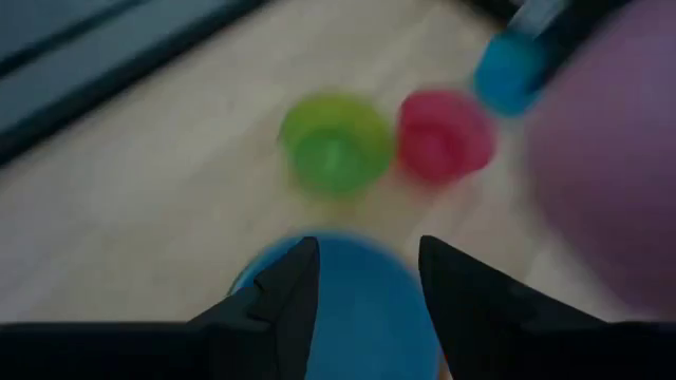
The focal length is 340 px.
Tell which is farther away: the lime green bowl at column 336, row 136 or the blue bowl at column 374, row 339.
Options: the blue bowl | the lime green bowl
Answer:
the lime green bowl
Is the width of the lime green bowl at column 336, row 136 above 70mm?
Options: Yes | No
Answer:
Yes
